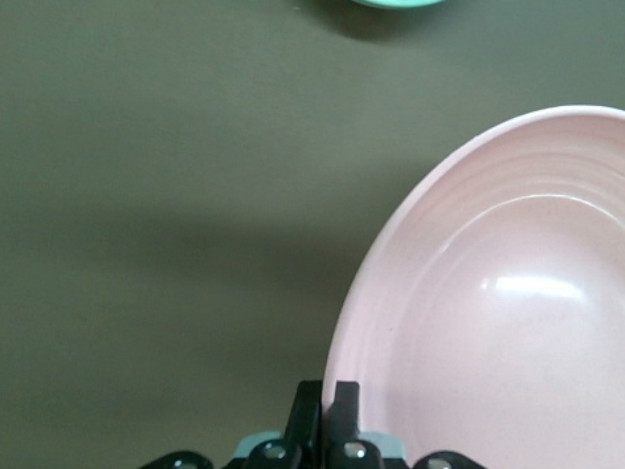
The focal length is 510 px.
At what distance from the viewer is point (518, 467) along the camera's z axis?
0.183 meters

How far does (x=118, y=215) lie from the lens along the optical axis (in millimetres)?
321

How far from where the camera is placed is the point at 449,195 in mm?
162

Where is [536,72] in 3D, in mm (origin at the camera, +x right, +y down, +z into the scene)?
(147, -106, 320)

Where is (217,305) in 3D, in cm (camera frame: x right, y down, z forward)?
(-5.9, 4.5, 33.3)

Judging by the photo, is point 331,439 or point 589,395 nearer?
point 331,439

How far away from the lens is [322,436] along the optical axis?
0.473 ft

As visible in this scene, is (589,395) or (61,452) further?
(61,452)

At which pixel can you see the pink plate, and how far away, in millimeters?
(567,318), 184 millimeters

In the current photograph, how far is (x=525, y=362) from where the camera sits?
18.2cm

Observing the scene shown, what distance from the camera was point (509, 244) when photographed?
0.582 ft

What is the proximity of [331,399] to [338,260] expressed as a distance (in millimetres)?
187

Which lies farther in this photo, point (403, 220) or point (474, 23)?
point (474, 23)

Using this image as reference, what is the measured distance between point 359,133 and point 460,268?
0.546 ft

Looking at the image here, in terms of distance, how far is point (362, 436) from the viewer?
0.446 feet

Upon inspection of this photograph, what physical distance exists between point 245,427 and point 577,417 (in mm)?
223

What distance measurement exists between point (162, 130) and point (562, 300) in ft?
0.789

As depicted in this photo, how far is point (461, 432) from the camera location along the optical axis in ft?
0.582
